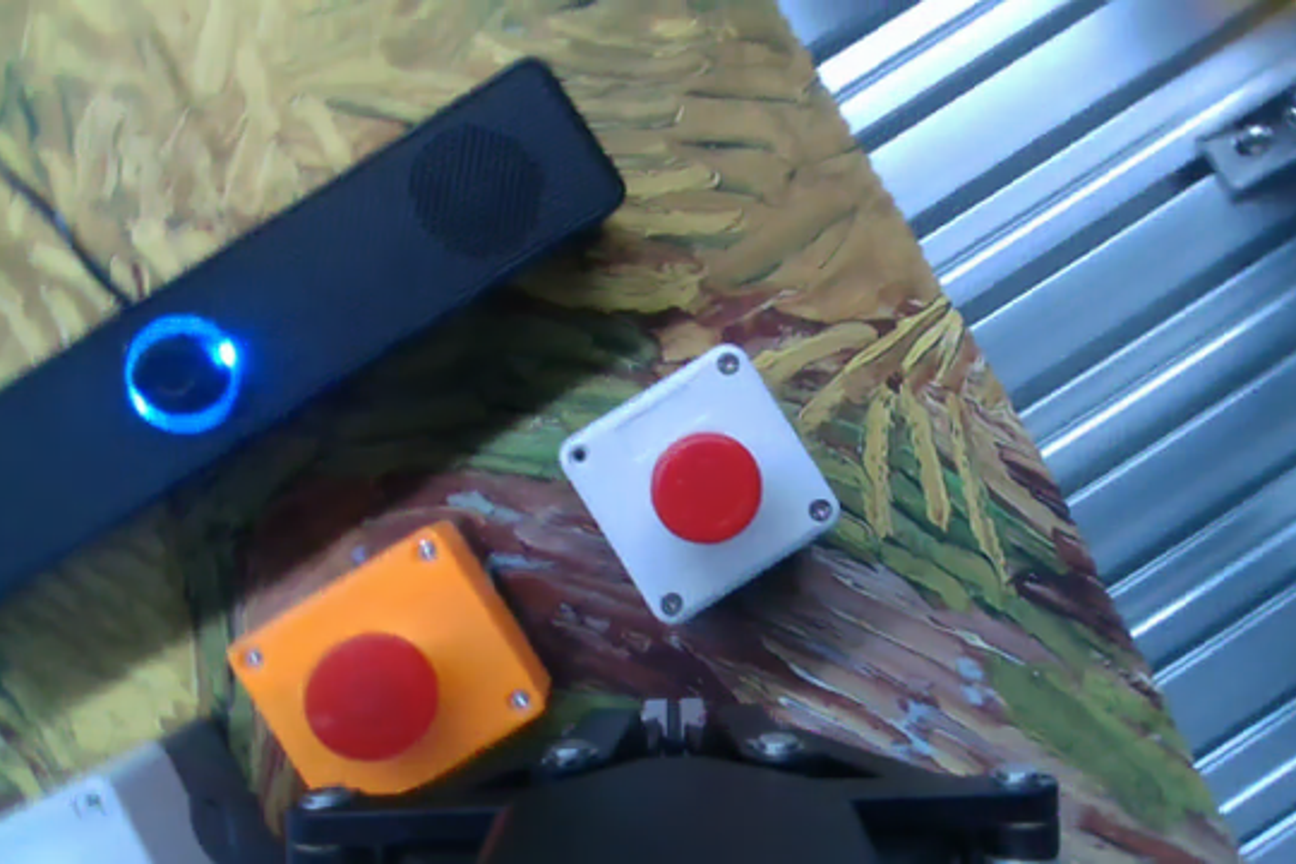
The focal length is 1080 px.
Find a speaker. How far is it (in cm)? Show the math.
Location: (490, 183)
Endpoints: (186, 273), (278, 420)
Size in the image = √((278 − 186)² + (420 − 273)²) = 173 px
Real size ≈ 5.5 cm
Distance from the camera = focal length × real size / size in the image = 1080 × 5.5 / 173 = 34.3 cm
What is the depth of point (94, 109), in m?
0.40
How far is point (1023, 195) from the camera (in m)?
0.43
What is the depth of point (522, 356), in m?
0.41
